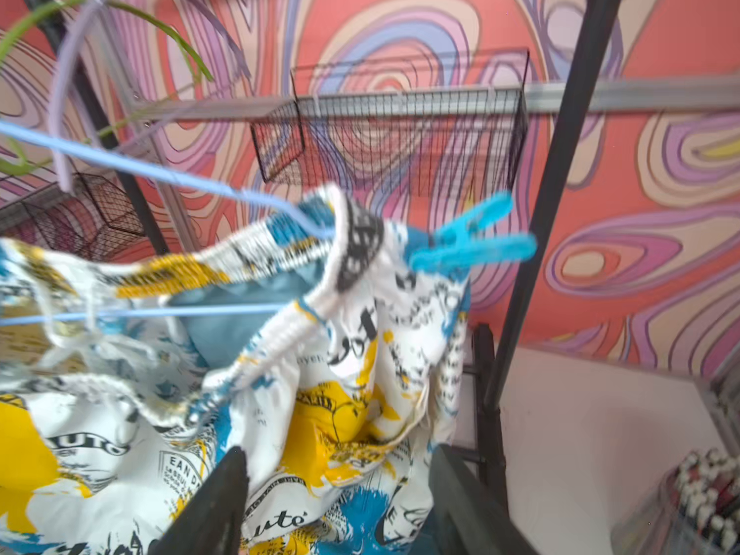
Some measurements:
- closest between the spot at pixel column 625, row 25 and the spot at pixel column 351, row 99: the spot at pixel column 625, row 25
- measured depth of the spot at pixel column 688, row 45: 0.446 m
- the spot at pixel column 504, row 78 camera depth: 0.520 m
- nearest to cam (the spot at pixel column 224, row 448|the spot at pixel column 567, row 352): the spot at pixel column 224, row 448
